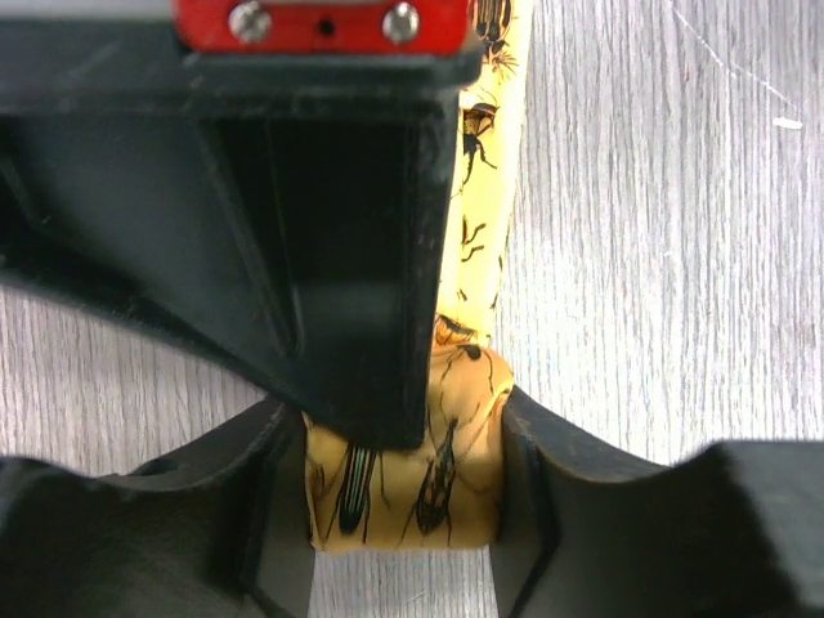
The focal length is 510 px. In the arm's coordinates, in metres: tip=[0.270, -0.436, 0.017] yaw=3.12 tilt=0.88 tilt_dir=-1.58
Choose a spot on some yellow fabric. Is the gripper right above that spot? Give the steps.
Yellow fabric: at (433, 496)
Going straight down, the gripper lands at: (402, 372)
Offset right in the picture ~ 0.007 m
Offset up in the picture ~ -0.018 m
Picture right, in the arm's axes = (cos(yaw), sin(yaw)) = (cos(3.12), sin(3.12)) = (-1.000, 0.022)
Picture up, in the arm's axes = (-sin(yaw), cos(yaw)) = (-0.022, -1.000)
Move = offset right * picture right + offset up * picture up = 0.007 * (-1.000, 0.022) + (-0.018) * (-0.022, -1.000) = (-0.007, 0.018) m
New position = tip + move = (0.270, -0.436) + (-0.007, 0.018) = (0.263, -0.418) m
Distance to move = sqrt((-0.007)**2 + 0.018**2) = 0.019 m
Lined up (within 0.02 m)? 0.019 < 0.02, so yes
